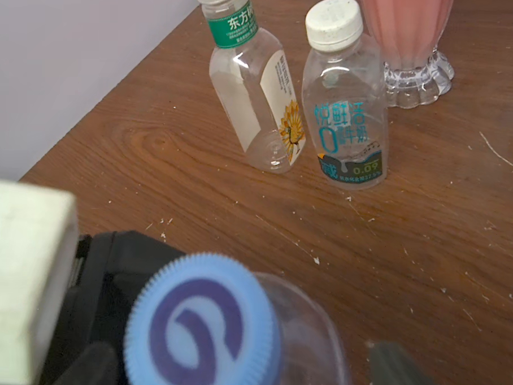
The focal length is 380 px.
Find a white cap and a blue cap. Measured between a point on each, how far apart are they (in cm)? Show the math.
White cap: at (334, 18), depth ≈ 28.4 cm
Blue cap: at (202, 334), depth ≈ 7.3 cm
Difference across the image ≈ 15.0 cm
Depth difference = 28.4 - 7.3 = 21.1 cm
Total distance = √(difference across the image² + depth difference²) = √(15.0² + 21.1²) = 25.9 cm
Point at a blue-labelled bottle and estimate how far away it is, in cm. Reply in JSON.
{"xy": [232, 310], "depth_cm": 7.3}
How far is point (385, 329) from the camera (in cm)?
29.1
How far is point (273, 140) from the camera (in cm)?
38.6
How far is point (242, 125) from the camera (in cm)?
38.3
